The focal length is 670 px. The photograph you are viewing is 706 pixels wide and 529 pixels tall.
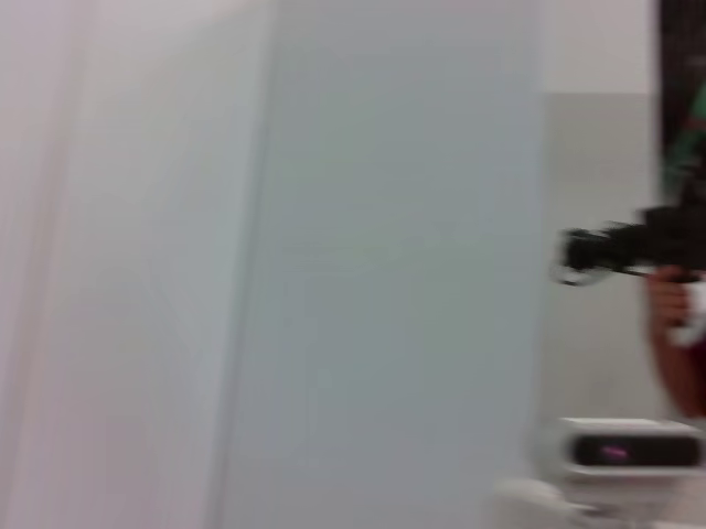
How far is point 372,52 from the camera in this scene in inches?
38.37

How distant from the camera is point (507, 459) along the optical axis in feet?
2.750

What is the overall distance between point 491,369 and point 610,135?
47.81 inches

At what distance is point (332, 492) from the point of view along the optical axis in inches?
33.67

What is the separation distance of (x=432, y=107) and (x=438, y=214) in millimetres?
156

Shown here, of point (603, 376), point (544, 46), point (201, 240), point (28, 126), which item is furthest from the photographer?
point (603, 376)

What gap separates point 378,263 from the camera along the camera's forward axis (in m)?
0.906

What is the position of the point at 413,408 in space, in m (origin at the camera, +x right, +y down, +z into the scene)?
(0.086, 0.181, 0.863)

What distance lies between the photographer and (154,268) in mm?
707

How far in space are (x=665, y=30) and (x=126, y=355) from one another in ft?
15.160

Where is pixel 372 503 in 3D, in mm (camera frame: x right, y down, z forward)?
(33, 296, 847)

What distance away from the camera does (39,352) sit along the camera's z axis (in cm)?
54.5

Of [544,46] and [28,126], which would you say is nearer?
[28,126]

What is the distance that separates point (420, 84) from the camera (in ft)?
3.130

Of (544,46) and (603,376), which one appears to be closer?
(544,46)

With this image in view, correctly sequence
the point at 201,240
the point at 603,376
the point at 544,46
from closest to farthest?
1. the point at 201,240
2. the point at 544,46
3. the point at 603,376

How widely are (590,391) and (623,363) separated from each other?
111 mm

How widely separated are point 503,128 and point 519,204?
0.363 feet

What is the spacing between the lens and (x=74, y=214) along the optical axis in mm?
579

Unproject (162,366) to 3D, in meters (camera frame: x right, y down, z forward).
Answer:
(-0.198, 0.108, 0.731)

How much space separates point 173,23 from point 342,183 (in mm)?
313

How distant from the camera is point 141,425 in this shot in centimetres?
69.8

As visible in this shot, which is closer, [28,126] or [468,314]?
[28,126]
